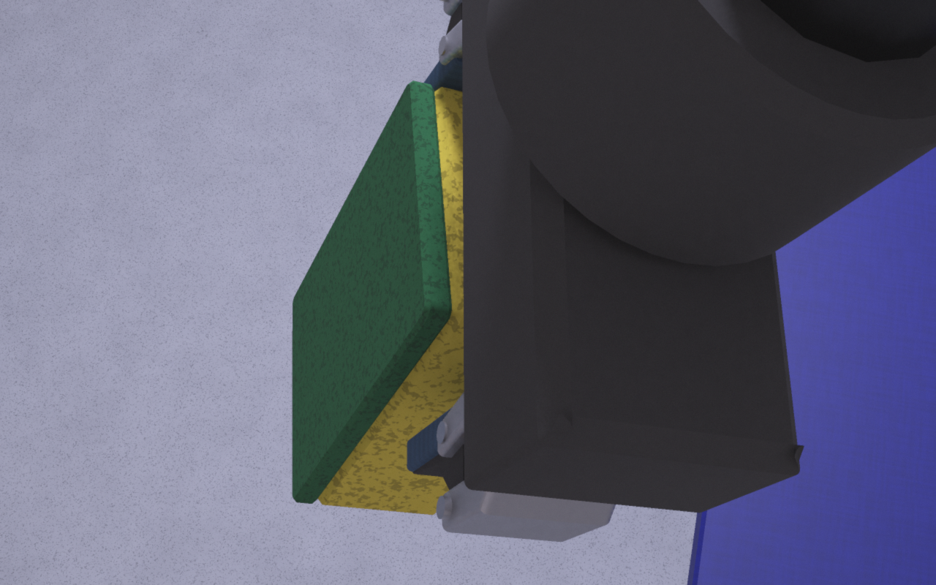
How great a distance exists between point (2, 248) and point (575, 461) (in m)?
1.512

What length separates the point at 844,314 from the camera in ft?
2.031

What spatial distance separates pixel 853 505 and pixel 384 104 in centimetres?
121.9

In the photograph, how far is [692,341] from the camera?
0.198 metres

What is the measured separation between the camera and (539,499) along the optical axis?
228 mm

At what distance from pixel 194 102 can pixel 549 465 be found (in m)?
1.584

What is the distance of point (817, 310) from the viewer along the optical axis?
621mm

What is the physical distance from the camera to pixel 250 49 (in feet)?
5.755

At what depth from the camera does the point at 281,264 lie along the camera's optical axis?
1557mm

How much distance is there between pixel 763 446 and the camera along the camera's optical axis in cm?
19.7

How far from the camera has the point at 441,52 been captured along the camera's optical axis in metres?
0.282

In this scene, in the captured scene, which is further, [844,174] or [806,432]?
[806,432]

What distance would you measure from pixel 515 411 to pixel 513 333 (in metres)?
0.013

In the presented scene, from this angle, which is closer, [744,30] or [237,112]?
[744,30]

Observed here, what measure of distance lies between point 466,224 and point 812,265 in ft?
1.461

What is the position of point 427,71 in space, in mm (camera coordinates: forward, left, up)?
(1727, 56, 307)

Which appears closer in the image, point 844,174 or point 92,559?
point 844,174

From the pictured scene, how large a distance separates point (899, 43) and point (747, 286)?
54 mm

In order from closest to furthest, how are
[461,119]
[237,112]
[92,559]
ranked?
1. [461,119]
2. [92,559]
3. [237,112]

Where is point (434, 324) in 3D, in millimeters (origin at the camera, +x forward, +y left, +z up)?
(252, 7, -6)

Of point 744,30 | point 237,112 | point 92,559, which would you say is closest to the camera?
point 744,30

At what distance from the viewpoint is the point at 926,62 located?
0.173 meters

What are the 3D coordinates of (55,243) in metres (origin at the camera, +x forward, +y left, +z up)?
(1.579, 0.523, 0.062)
